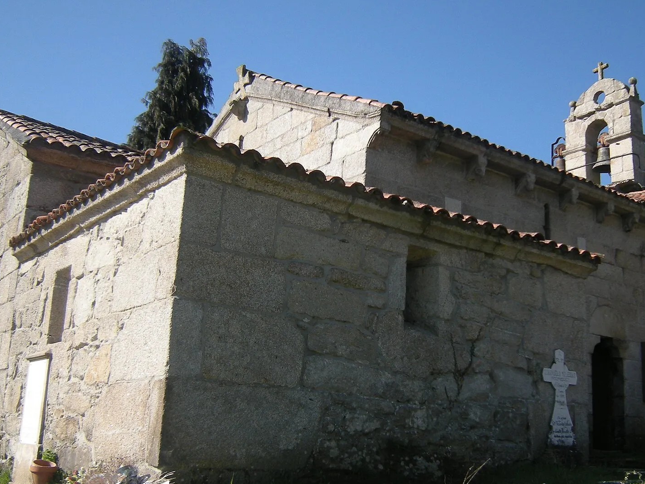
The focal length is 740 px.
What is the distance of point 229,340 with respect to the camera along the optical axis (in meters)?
5.01

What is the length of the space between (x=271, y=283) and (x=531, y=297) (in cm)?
275

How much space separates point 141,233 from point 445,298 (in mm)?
2499

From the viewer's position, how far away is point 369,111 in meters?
9.15

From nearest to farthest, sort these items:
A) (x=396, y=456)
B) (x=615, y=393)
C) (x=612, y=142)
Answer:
(x=396, y=456)
(x=615, y=393)
(x=612, y=142)

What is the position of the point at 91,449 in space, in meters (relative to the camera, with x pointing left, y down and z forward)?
(1.68, 1.52, 5.48)

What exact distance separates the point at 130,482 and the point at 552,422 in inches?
152

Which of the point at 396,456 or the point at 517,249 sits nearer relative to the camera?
the point at 396,456

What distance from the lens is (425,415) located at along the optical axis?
588cm

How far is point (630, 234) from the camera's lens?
468 inches

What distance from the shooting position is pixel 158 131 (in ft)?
74.6

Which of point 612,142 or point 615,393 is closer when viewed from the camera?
point 615,393

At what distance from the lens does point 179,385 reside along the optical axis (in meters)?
4.73

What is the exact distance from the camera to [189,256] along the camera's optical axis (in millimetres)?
4963

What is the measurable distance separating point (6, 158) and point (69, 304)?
4.29m

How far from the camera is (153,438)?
4.67 meters

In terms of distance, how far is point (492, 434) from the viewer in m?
6.23

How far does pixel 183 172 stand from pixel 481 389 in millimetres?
3104

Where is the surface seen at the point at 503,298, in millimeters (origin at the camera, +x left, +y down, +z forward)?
(-1629, 508, 6568)

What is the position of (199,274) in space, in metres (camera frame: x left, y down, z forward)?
(0.81, 0.22, 4.98)

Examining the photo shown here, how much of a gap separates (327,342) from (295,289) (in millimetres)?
466

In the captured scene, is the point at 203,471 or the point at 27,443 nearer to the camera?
the point at 203,471

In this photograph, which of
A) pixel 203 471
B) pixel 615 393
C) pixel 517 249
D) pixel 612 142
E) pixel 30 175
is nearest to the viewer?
pixel 203 471
